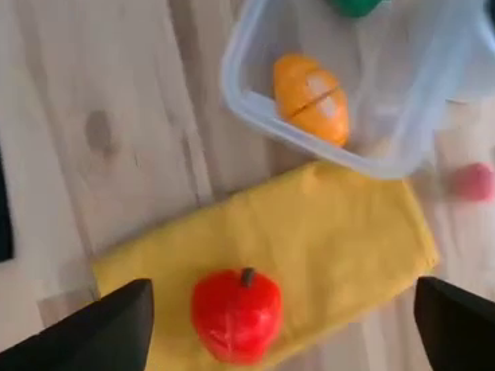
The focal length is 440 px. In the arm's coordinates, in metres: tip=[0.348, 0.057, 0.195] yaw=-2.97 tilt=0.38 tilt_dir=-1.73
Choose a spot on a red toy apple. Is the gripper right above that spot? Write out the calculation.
Red toy apple: pixel (236, 295)
Going straight down, the gripper lands at: (229, 247)
Offset right in the picture ~ 0.001 m
Offset up in the picture ~ -0.028 m
Picture right, in the arm's axes = (cos(yaw), sin(yaw)) = (cos(-2.97), sin(-2.97)) = (-0.985, -0.171)
Picture up, in the arm's axes = (-sin(yaw), cos(yaw)) = (0.171, -0.985)
Move = offset right * picture right + offset up * picture up = 0.001 * (-0.985, -0.171) + (-0.028) * (0.171, -0.985) = (-0.006, 0.027) m
Goal = tip + move = (0.348, 0.057) + (-0.006, 0.027) = (0.342, 0.084) m
Length of the move = sqrt((-0.006)**2 + 0.027**2) = 0.028 m
Lined up (within 0.02 m)? 0.028 >= 0.02, so no
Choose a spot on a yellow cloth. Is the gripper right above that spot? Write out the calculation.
Yellow cloth: pixel (326, 227)
Going straight down, the gripper lands at: (229, 247)
Offset right in the picture ~ 0.069 m
Offset up in the picture ~ 0.013 m
Picture right, in the arm's axes = (cos(yaw), sin(yaw)) = (cos(-2.97), sin(-2.97)) = (-0.985, -0.171)
Picture up, in the arm's axes = (-sin(yaw), cos(yaw)) = (0.171, -0.985)
Move = offset right * picture right + offset up * picture up = 0.069 * (-0.985, -0.171) + 0.013 * (0.171, -0.985) = (-0.066, -0.025) m
Goal = tip + move = (0.348, 0.057) + (-0.066, -0.025) = (0.282, 0.032) m
Length of the move = sqrt((-0.066)**2 + (-0.025)**2) = 0.071 m
Lined up (within 0.02 m)? 0.071 >= 0.02, so no
